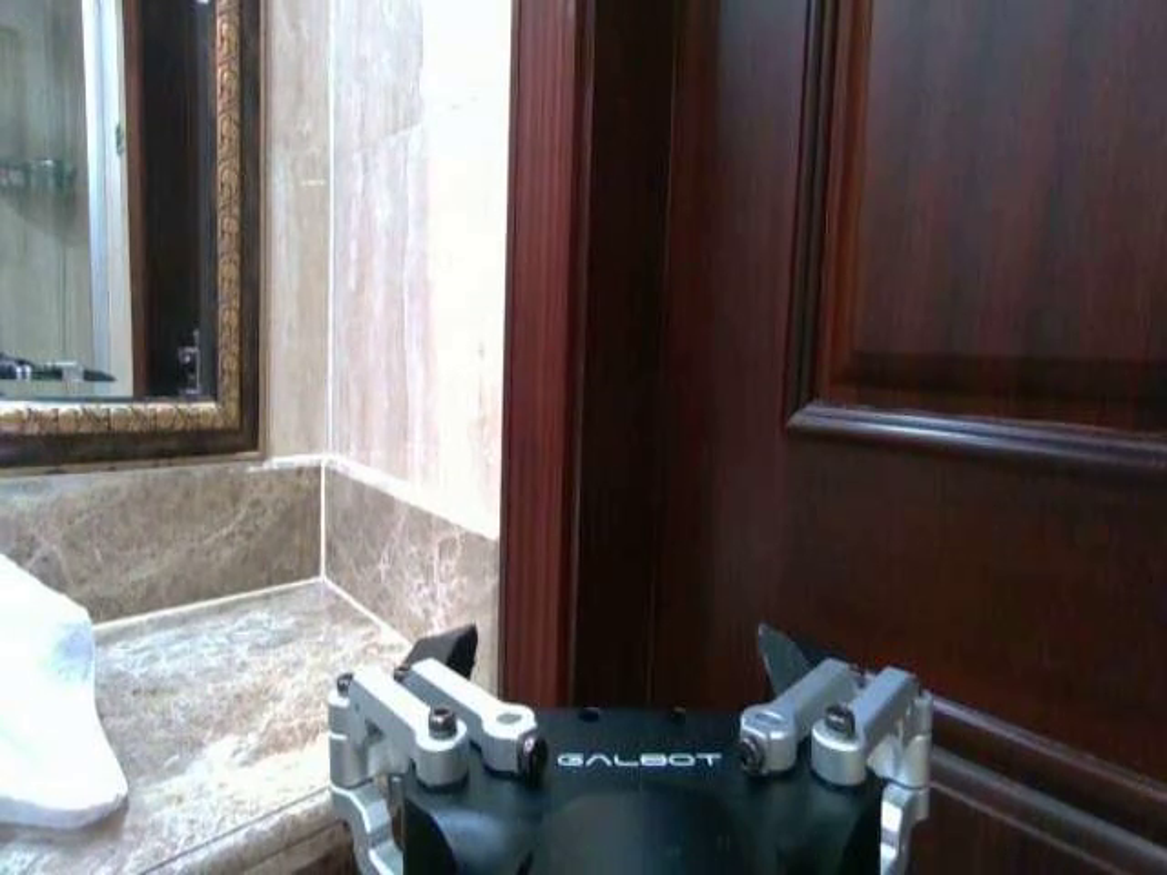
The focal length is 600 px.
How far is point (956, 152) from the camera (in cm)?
38.0
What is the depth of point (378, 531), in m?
0.674
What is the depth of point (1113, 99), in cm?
32.8
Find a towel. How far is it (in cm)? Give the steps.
Location: (48, 713)
Edges: (63, 595), (63, 828)
Size in pixels = 828 - 595 = 233 px
Real size: about 15.6 cm
Distance from the camera = focal length * real size / size in pixels = 600 * 15.6 / 233 = 40.2 cm
